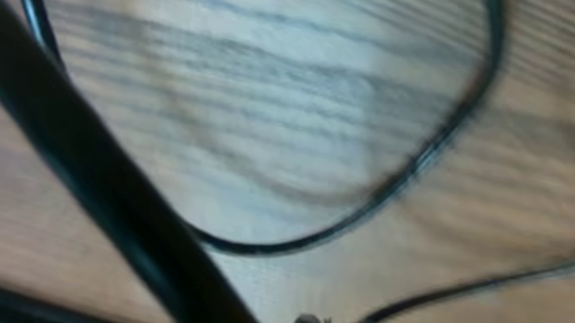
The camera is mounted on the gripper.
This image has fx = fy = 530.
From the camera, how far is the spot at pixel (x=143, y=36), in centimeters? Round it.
Its depth is about 15 cm.

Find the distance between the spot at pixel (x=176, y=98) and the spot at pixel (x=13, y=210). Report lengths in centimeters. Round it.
approx 10 cm

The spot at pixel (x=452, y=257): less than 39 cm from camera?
yes

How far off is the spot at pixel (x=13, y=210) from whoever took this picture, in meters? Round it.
I'd say 0.23 m.

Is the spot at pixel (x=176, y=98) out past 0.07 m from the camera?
yes

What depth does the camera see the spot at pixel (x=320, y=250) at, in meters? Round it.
Somewhere near 0.20 m.

